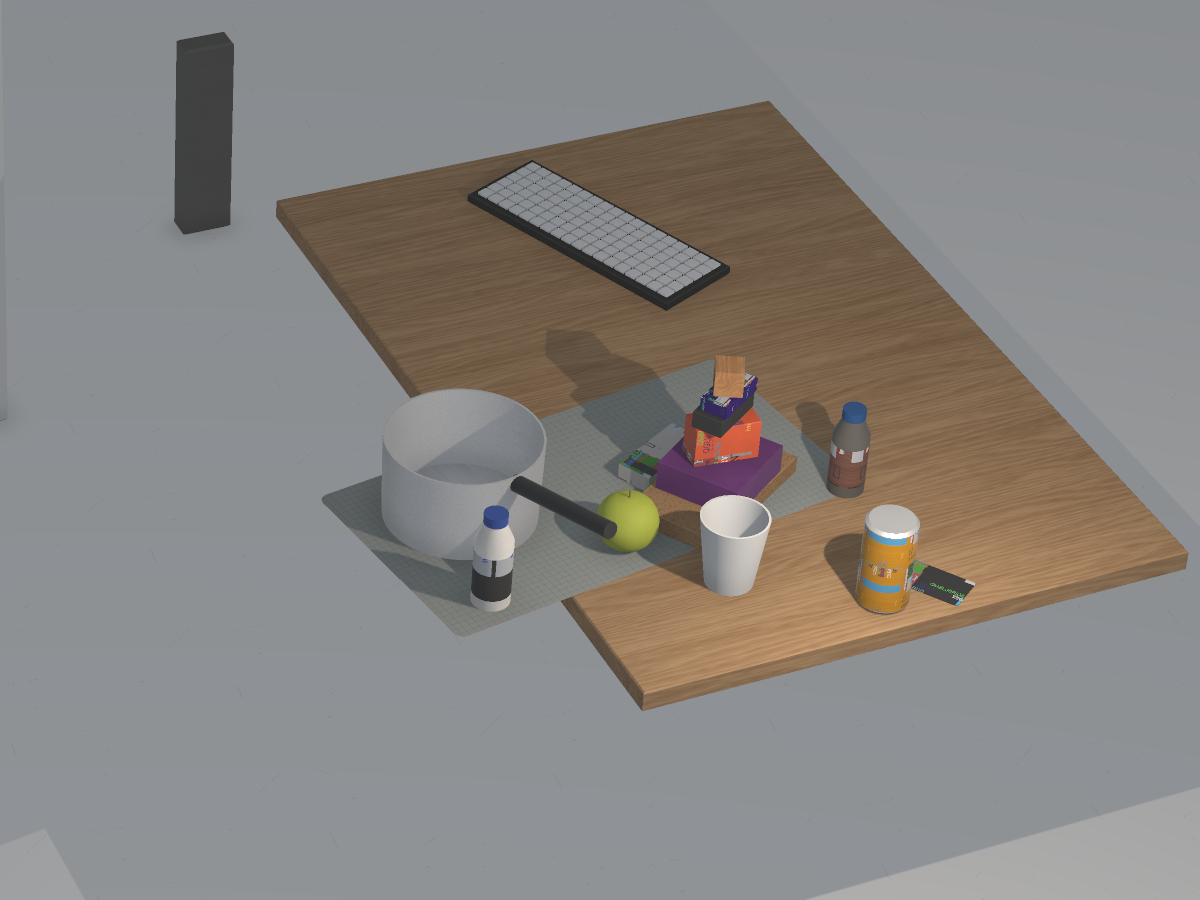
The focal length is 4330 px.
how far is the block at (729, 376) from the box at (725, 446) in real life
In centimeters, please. 10
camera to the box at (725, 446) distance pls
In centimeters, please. 533
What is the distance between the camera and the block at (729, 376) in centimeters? 527
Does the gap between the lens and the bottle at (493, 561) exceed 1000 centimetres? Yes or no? No.
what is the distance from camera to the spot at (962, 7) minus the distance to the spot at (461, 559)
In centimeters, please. 263
